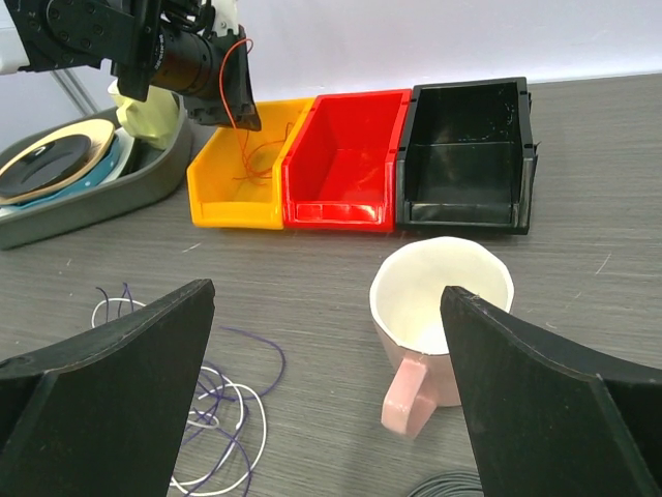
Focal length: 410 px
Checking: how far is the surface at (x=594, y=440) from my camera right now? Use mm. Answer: The camera is 63 millimeters from the surface at (x=594, y=440).
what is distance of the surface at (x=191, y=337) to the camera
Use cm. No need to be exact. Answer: About 13 centimeters.
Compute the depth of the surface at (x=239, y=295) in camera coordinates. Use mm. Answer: 424 millimeters.
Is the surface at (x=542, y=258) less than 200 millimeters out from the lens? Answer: No
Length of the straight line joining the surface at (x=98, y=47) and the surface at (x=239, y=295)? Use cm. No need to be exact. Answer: Somewhere around 25 centimeters.
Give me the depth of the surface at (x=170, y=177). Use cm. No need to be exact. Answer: 57 centimeters from the camera.
